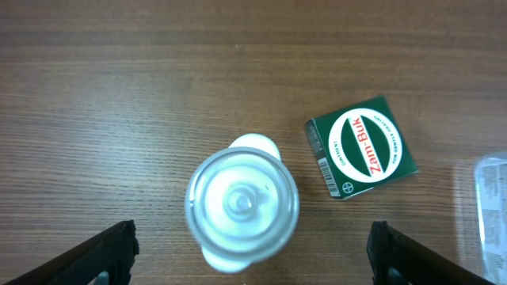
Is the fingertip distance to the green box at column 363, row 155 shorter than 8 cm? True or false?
false

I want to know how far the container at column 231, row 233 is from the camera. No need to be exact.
approximately 10 cm

